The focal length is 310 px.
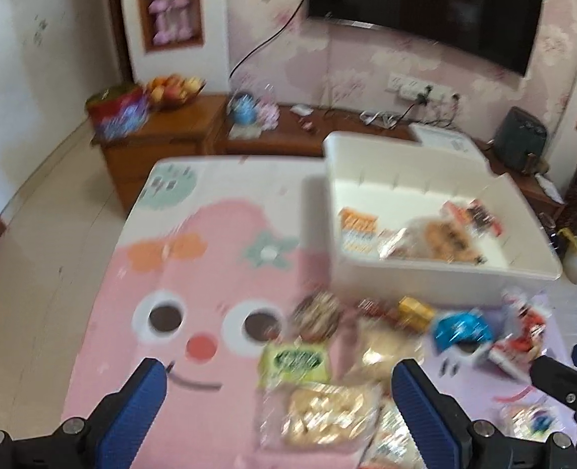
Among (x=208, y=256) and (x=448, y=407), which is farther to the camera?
(x=208, y=256)

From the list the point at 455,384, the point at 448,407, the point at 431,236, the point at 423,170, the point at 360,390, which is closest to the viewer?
the point at 448,407

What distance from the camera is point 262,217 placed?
44.4 centimetres

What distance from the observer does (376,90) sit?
1358 mm

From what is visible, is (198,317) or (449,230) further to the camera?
(449,230)

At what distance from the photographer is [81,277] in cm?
115.3

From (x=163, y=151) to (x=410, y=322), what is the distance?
1.069m

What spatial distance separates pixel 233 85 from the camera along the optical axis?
4.586 ft

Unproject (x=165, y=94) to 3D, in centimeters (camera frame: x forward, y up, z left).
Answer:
(109.0, 57.9, 48.0)

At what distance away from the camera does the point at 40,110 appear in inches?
62.40

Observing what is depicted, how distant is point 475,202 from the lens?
1.534 ft

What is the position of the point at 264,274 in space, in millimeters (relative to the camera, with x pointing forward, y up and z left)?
(374, -49, 29)

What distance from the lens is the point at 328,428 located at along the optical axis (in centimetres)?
22.5

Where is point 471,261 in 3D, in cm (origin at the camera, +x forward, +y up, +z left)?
(34.7, -2.7, -23.4)

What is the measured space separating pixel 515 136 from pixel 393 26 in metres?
0.758

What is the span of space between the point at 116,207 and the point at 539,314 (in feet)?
5.630

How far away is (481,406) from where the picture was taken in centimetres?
25.7

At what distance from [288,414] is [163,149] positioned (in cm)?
107.5

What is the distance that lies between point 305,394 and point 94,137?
1.214m

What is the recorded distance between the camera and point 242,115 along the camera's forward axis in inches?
49.14

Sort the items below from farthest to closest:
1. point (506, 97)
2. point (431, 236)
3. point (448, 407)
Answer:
point (506, 97)
point (431, 236)
point (448, 407)

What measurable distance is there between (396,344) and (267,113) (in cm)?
119.6
